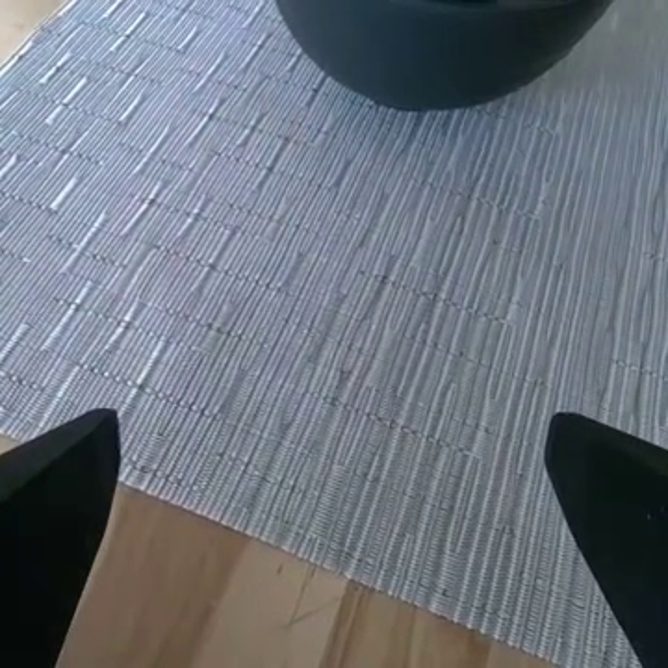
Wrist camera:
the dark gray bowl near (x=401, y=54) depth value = 22 centimetres
